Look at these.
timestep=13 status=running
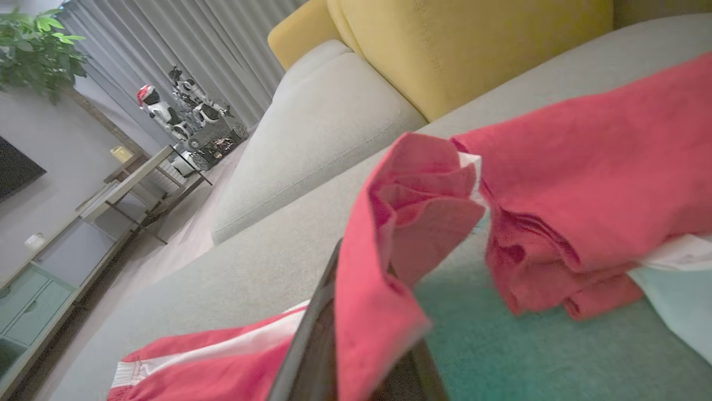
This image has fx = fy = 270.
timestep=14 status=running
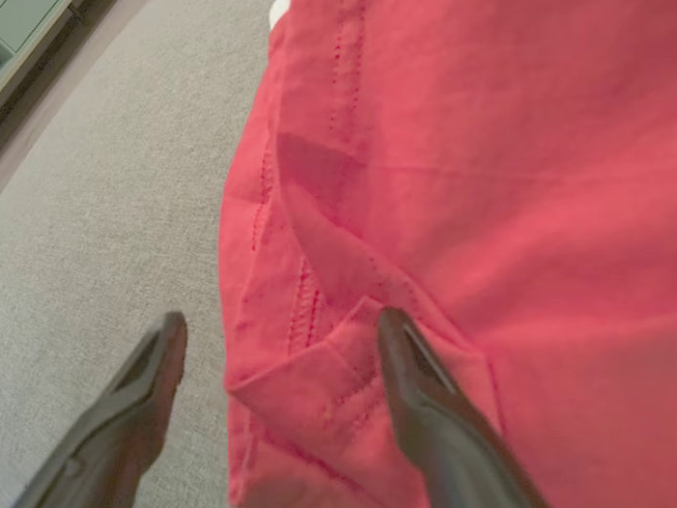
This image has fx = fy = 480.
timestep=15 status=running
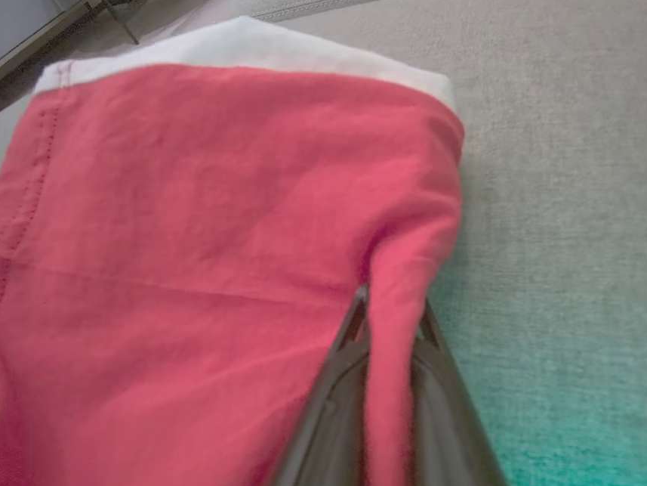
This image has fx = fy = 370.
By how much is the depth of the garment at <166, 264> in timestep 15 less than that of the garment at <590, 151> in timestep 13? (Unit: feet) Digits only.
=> 0.1
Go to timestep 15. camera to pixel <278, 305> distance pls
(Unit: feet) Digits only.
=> 0.3
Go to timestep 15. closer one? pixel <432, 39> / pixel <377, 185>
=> pixel <377, 185>
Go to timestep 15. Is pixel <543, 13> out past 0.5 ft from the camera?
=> yes
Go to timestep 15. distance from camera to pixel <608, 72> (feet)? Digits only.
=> 0.5
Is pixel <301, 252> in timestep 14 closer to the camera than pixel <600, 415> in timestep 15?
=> no
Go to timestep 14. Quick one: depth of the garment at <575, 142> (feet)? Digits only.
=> 0.3
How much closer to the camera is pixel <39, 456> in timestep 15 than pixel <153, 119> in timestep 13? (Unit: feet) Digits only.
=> 10.3
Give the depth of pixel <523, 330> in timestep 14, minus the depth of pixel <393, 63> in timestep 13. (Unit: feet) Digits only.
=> -1.6
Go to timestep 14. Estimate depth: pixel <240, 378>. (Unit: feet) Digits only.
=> 0.4
